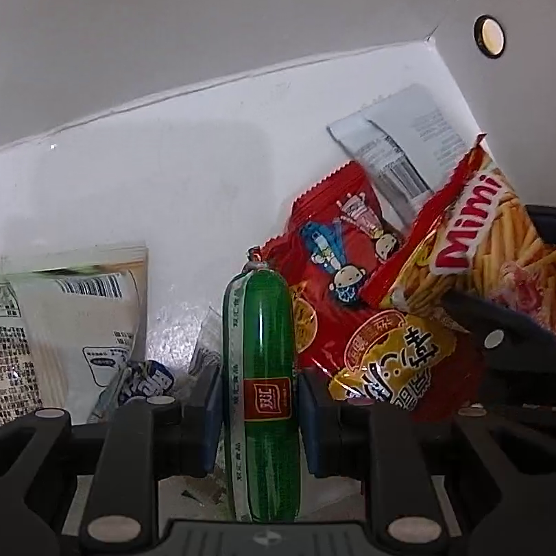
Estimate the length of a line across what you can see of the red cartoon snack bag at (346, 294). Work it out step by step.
Physical span ≈ 9.7 cm
Endpoints: (293, 205), (413, 406)
Apparent span = √((413 − 293)² + (406 − 205)²) = 234 px
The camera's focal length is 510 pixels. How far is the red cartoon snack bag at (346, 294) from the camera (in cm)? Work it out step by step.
Depth = focal length × physical span / apparent span = 510 × 9.7 / 234 = 21.1 cm
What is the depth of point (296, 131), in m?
0.245
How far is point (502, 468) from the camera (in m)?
0.071
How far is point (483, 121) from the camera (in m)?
0.256
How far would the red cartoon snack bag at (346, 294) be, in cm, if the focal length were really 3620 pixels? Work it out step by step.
Depth = focal length × physical span / apparent span = 3620 × 9.7 / 234 = 150.1 cm
